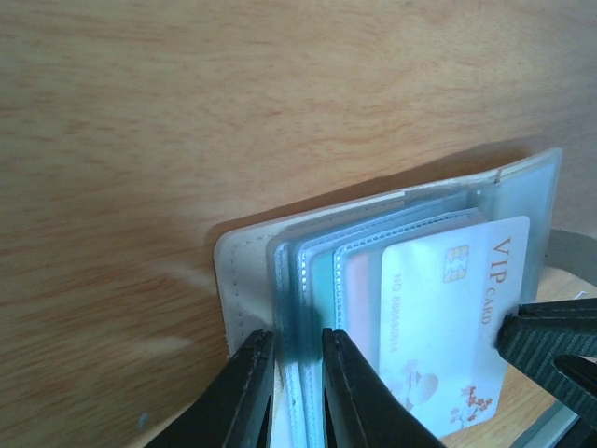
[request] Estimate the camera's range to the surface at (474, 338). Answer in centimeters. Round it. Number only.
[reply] 12
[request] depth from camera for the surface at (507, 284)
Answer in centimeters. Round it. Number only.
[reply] 12
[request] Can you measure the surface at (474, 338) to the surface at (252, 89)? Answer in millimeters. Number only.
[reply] 107
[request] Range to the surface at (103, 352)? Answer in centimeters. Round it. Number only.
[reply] 8
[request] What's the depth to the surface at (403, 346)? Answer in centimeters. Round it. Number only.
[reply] 11
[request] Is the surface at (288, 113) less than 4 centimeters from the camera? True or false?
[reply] false
